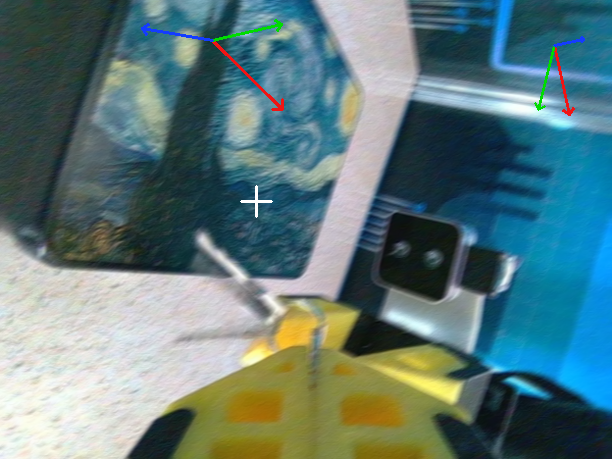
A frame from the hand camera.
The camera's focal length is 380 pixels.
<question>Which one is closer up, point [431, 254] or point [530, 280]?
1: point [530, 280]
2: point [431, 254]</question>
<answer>2</answer>
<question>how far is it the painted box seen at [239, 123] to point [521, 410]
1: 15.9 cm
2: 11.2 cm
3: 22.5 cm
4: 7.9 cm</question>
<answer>3</answer>
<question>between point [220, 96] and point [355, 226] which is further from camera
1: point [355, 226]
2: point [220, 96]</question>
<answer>1</answer>
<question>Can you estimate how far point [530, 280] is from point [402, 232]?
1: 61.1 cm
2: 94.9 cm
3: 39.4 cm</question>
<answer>1</answer>
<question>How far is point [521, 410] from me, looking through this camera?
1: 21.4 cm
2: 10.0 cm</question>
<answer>1</answer>
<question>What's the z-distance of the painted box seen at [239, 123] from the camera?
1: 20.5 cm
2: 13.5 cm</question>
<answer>1</answer>
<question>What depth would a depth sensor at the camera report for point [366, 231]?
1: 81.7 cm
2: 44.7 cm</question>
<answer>1</answer>
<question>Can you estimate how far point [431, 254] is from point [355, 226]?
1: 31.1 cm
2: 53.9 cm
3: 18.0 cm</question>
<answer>2</answer>
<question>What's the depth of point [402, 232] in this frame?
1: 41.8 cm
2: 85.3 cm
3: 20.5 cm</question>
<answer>3</answer>
